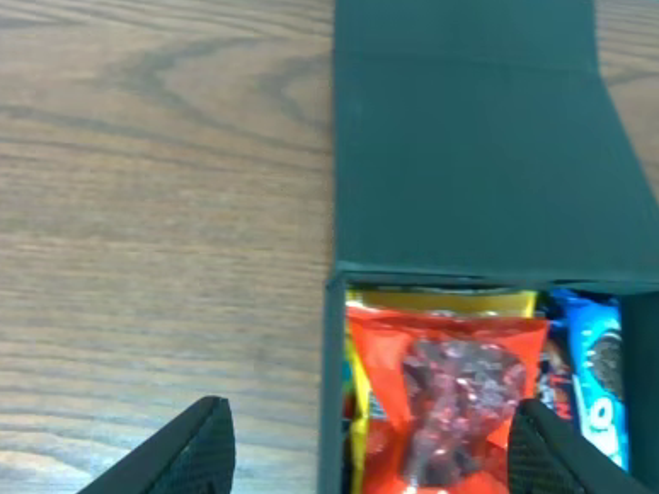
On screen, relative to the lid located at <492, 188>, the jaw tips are lower.
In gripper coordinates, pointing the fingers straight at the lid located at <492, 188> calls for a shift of 7 centimeters right and 5 centimeters down.
